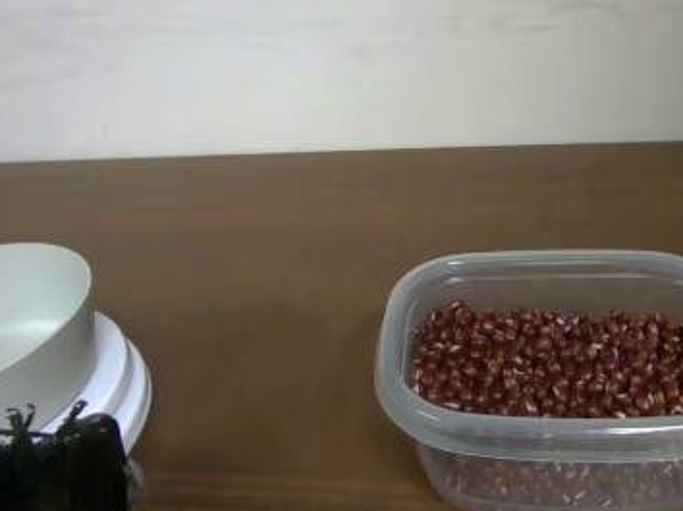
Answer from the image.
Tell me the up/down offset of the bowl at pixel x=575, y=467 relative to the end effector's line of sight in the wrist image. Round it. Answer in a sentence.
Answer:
Viewed through the wrist-mounted camera, the bowl at pixel x=575, y=467 is displaced vertically from the gripper's boresight by 4 inches down.
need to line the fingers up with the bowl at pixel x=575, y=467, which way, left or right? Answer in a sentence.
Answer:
From the hand's current position, the bowl at pixel x=575, y=467 is to the right.
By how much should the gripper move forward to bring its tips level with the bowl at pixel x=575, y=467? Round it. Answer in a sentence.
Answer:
Only counting the approach direction, the bowl at pixel x=575, y=467 is forward of the fingertip plane by 4 inches.
